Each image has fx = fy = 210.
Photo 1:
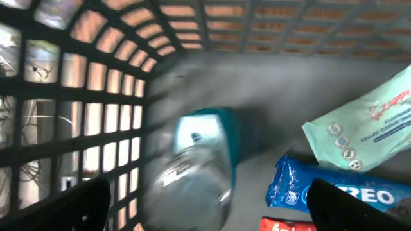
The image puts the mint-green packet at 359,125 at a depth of 215 mm.
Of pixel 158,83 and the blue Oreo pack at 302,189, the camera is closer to the blue Oreo pack at 302,189.
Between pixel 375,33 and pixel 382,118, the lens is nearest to pixel 375,33.
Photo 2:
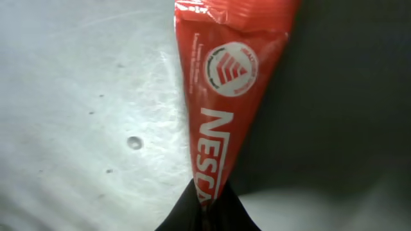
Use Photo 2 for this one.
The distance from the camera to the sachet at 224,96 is 61 mm.
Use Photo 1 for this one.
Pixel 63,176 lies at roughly 137 mm from the camera.
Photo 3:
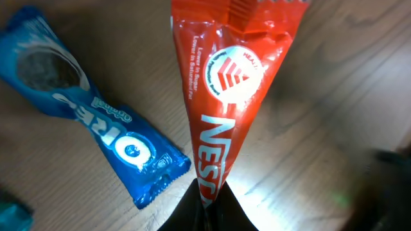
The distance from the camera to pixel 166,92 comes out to 207 mm.
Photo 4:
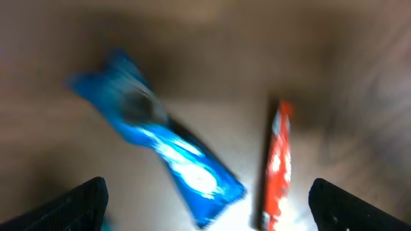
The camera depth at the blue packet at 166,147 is 183 mm.
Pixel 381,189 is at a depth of 260 mm.
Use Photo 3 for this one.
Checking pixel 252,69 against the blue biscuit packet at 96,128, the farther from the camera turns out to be the blue biscuit packet at 96,128.
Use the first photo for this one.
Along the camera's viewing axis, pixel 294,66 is 238 mm out.
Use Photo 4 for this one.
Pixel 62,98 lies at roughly 207 mm from the camera.
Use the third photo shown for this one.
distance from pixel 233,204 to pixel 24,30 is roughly 194 mm
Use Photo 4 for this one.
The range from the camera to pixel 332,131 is 251 mm.
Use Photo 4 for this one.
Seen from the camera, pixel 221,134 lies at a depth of 230 mm.
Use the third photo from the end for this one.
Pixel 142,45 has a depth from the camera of 71 mm.
